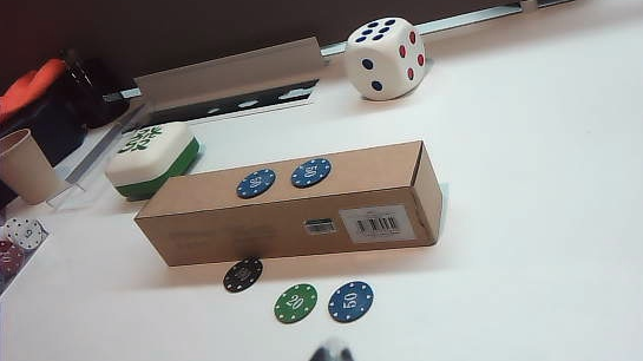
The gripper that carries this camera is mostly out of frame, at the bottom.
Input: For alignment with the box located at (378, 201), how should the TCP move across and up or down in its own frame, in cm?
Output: Left: 0.1 centimeters, then down: 19.5 centimeters.
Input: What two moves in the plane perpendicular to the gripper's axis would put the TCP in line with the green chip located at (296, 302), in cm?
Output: Left: 7.0 centimeters, then down: 27.7 centimeters.
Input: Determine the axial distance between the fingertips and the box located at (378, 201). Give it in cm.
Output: 29.3 centimeters.
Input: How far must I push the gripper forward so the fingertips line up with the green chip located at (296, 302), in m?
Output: 0.256 meters.
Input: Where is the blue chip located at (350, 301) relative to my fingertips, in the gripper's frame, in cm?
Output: Left: 2.2 centimeters, then down: 25.9 centimeters, then forward: 24.3 centimeters.
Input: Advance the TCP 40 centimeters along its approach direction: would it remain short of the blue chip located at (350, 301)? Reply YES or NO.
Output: NO.
